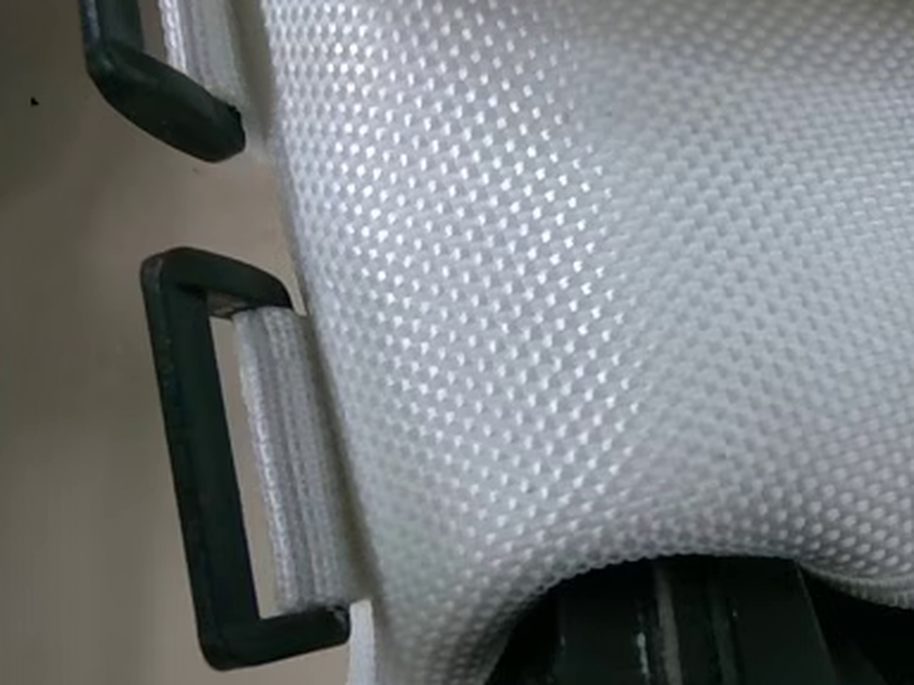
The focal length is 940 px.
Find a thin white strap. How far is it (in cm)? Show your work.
Position in the image: (301, 474)
Endpoints: (274, 309), (321, 602)
Apparent size = √((321 - 274)² + (602 - 309)²) = 297 px
True size ≈ 2.4 cm
Distance from the camera = focal length × true size / apparent size = 940 × 2.4 / 297 = 7.6 cm
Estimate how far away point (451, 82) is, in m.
0.072
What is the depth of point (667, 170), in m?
0.071
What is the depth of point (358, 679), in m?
0.081
